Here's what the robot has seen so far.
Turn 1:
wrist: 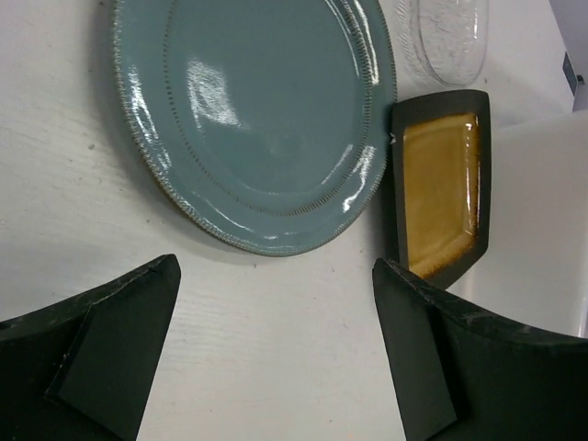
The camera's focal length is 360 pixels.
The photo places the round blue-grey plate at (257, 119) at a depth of 23.4 cm.
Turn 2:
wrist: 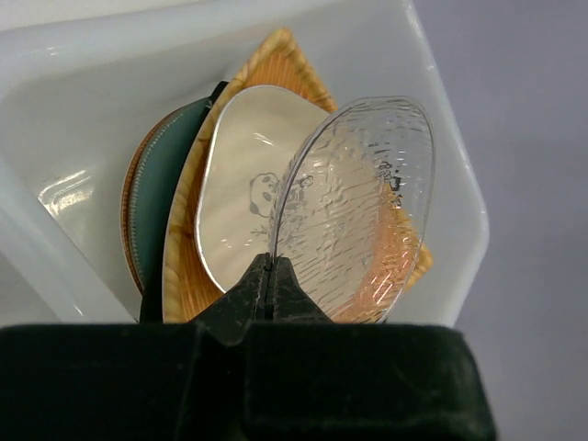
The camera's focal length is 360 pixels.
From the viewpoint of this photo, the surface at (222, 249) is 21.6 cm away.
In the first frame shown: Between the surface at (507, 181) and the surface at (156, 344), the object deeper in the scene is the surface at (507, 181).
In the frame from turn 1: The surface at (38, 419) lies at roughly 7.1 cm from the camera.
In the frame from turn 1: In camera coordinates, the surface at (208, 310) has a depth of 23.0 cm.
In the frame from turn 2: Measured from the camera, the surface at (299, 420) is 2.9 cm away.
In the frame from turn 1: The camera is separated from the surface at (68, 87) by 16.9 cm.
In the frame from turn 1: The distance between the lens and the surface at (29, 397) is 6.7 cm.
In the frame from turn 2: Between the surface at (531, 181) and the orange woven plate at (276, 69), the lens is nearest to the orange woven plate at (276, 69).
